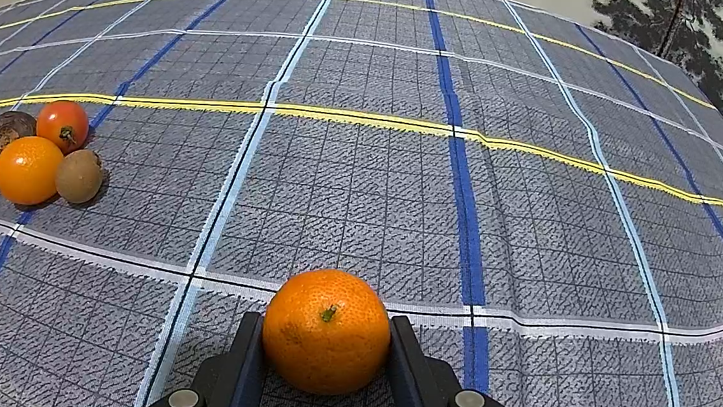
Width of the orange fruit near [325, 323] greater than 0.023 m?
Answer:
yes
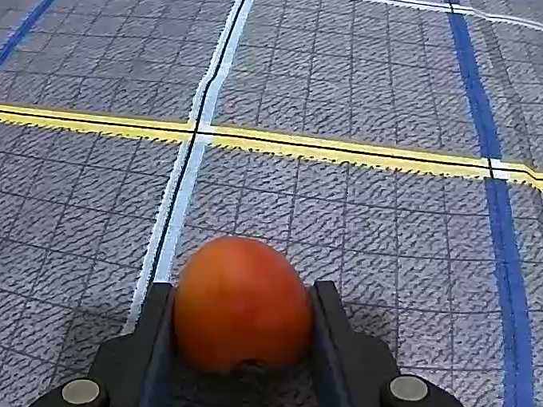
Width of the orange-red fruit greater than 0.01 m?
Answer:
yes
